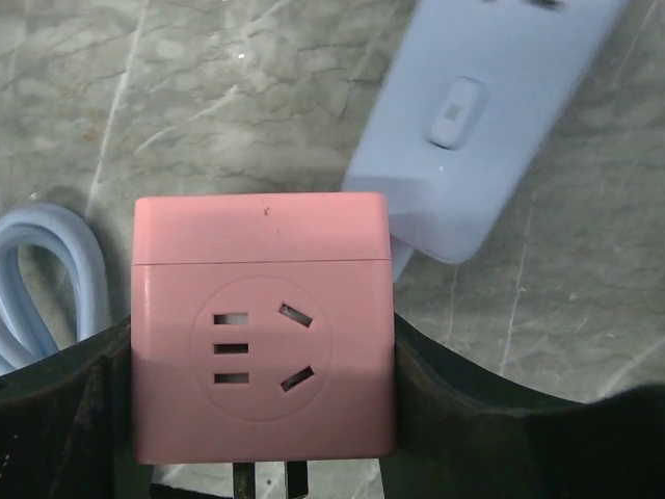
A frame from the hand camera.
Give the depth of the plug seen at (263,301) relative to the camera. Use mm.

Roughly 97mm from the viewpoint.

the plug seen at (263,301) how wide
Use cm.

My estimate is 5.7cm.

